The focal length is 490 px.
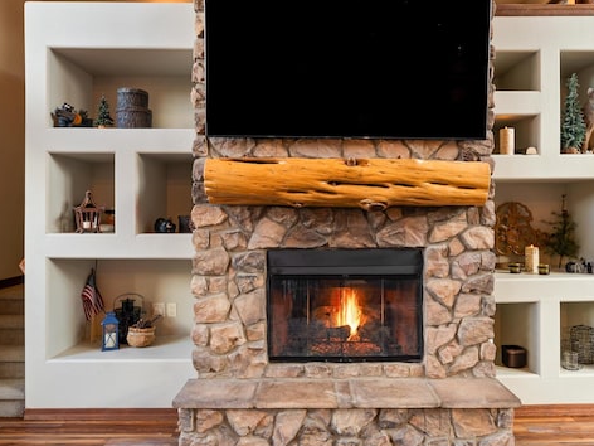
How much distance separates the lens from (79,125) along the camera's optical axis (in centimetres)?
350

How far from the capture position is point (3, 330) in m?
3.82

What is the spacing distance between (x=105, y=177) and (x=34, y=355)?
1380mm

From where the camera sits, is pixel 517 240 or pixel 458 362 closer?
pixel 458 362

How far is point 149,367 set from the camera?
3.37 metres

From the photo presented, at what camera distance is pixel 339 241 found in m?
3.06

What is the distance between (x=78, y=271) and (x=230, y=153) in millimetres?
1581

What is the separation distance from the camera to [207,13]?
2.93 metres

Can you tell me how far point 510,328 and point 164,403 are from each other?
2.59m

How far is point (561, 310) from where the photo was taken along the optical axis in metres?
3.78

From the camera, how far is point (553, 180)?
3.59m

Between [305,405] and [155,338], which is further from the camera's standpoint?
[155,338]

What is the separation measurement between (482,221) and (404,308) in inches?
29.0

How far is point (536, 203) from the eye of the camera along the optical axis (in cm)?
383

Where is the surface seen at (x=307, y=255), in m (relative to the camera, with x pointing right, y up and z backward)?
(0.07, -0.20, -3.08)

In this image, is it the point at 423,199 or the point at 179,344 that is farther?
the point at 179,344

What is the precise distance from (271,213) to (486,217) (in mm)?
1353

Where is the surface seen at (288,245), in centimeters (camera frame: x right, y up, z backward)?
(-5, -14, -307)

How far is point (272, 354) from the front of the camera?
3.10 metres

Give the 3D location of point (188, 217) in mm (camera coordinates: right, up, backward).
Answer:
(-771, 40, -3576)

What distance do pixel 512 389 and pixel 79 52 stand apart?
12.4 feet
